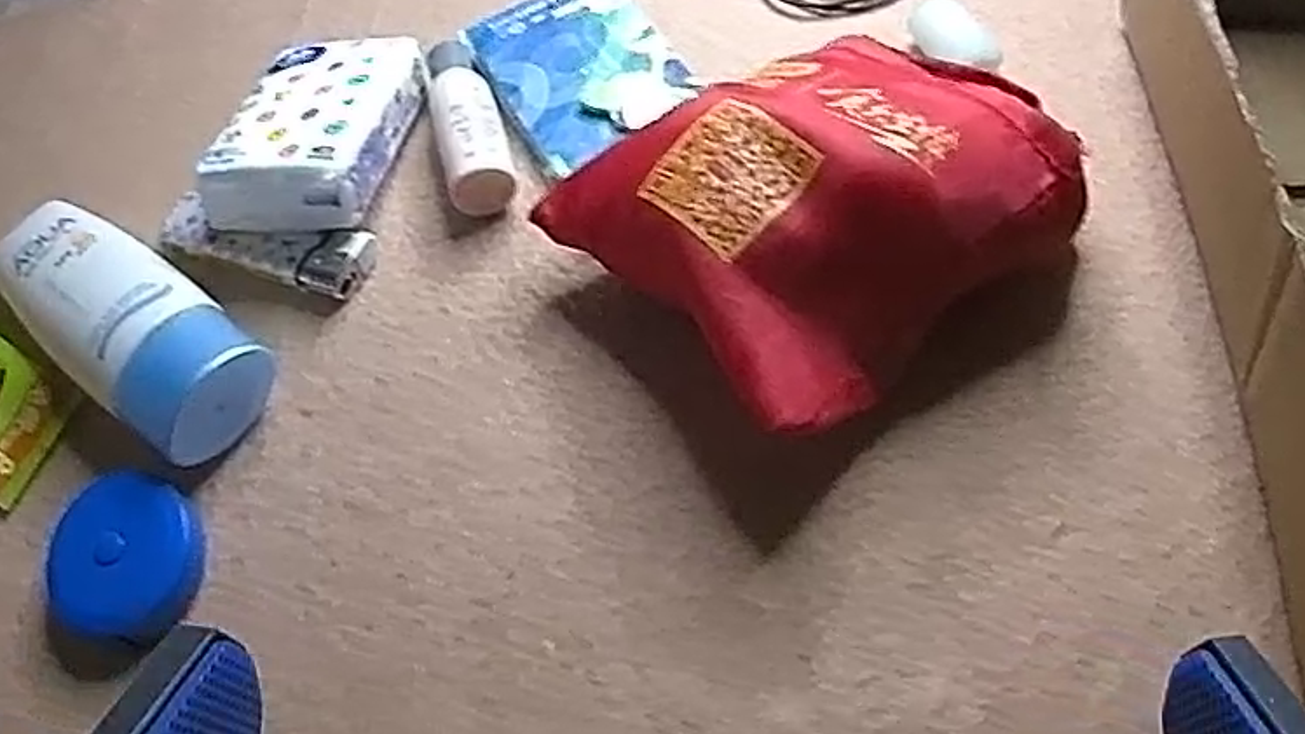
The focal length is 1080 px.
**If the photo is cropped starting at the lower edge, would the lighter @ (337, 264) be removed before the blue packet @ (573, 63)?**
Yes

**Would a rightward swipe starting at the blue packet @ (573, 63), as seen by the camera, head toward the lighter @ (337, 264)?**
No

**If the lighter @ (337, 264) is dragged toward the blue packet @ (573, 63), which side of the lighter @ (337, 264) leads, right or left?**
Right

**With y growing downward, would a filter keeping objects whose y is smaller than the y of the lighter @ (337, 264) keep the blue packet @ (573, 63)?**
Yes

